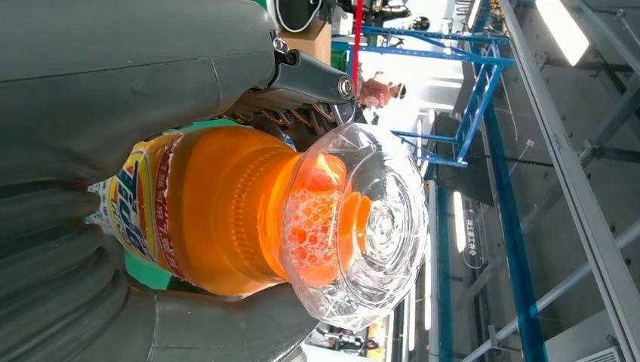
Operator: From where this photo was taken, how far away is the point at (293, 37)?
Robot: 91.8 centimetres
